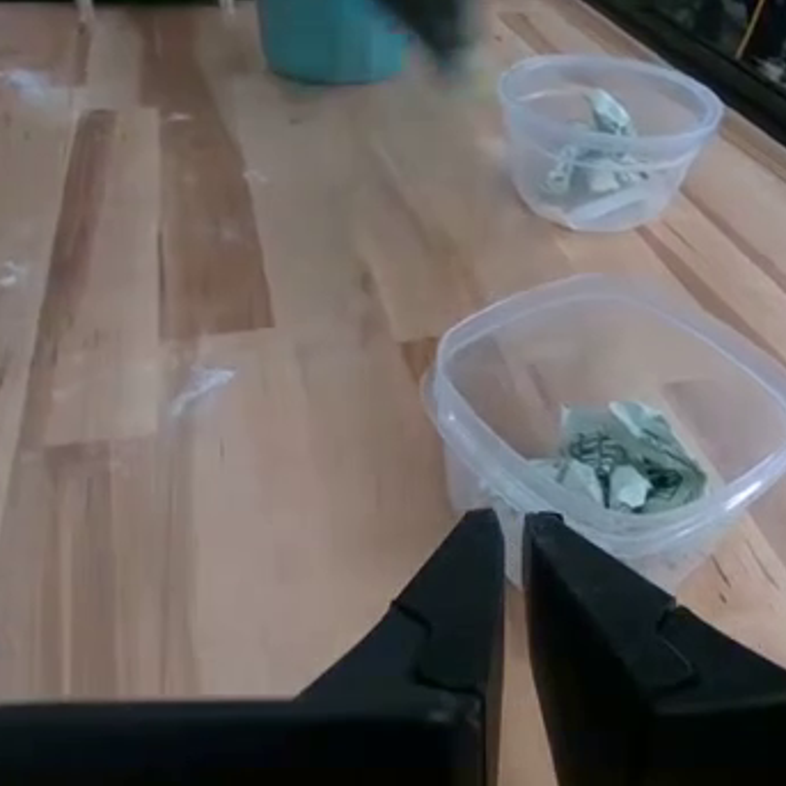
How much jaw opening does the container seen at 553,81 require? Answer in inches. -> 3.5 in
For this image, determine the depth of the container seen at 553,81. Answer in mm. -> 378 mm
